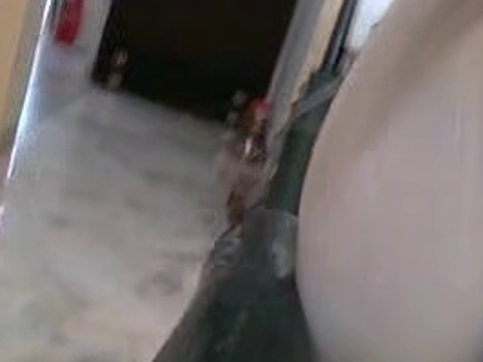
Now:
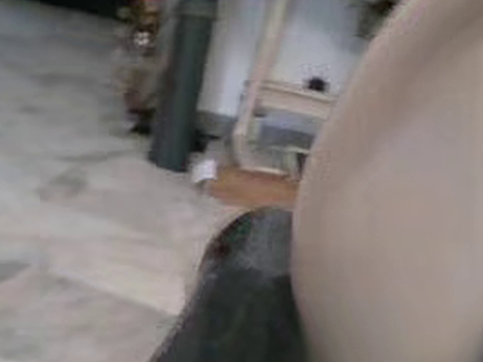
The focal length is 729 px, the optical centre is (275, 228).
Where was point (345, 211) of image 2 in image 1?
moved
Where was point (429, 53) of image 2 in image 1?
on the gripper
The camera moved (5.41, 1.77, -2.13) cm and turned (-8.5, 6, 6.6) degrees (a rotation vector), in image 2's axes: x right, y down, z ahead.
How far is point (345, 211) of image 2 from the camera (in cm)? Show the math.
Same point in image 1: it moved, so can't triangulate
Depth by eye ≈ 6.5 cm
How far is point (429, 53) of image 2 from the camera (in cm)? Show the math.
Same point in image 1: it moves with the camera, so can't triangulate
Depth by eye ≈ 6.0 cm
